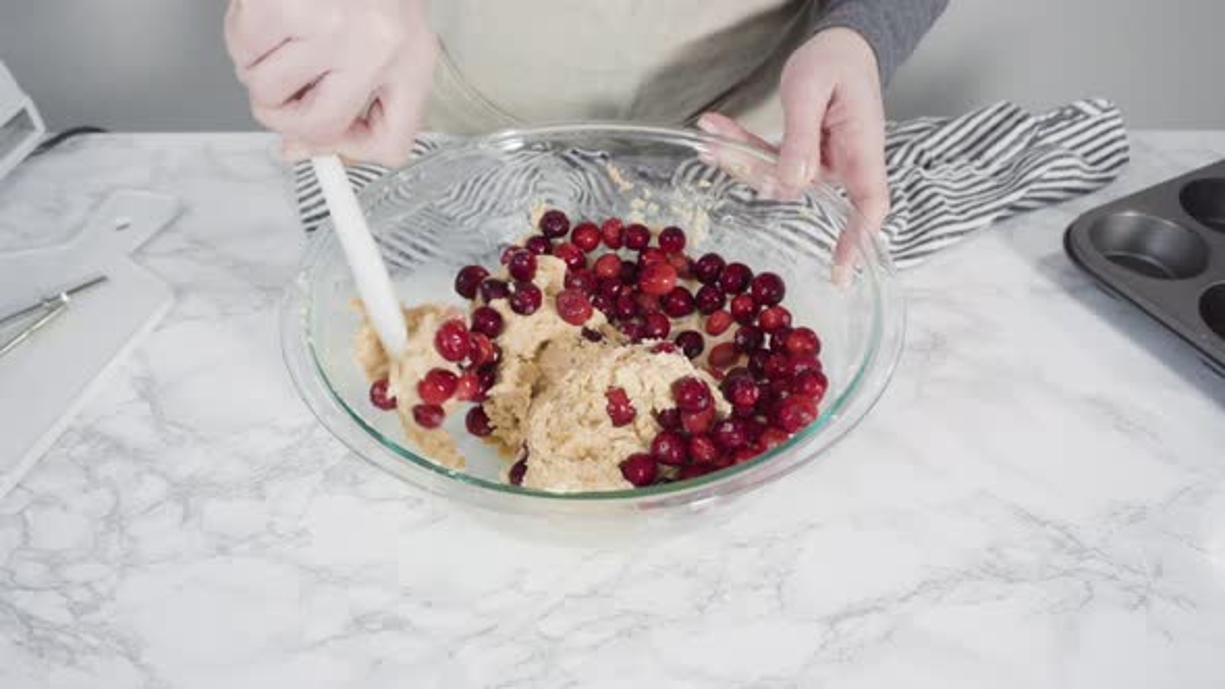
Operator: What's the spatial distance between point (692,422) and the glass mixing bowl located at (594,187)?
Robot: roughly 17.1 cm
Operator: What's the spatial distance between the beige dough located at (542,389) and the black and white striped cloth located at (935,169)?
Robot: roughly 27.3 cm
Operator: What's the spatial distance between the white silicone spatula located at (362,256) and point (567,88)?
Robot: roughly 23.7 cm
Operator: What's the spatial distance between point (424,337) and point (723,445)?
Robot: roughly 14.0 cm
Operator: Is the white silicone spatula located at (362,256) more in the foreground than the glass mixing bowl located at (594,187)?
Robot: yes
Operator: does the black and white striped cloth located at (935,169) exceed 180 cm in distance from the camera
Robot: no
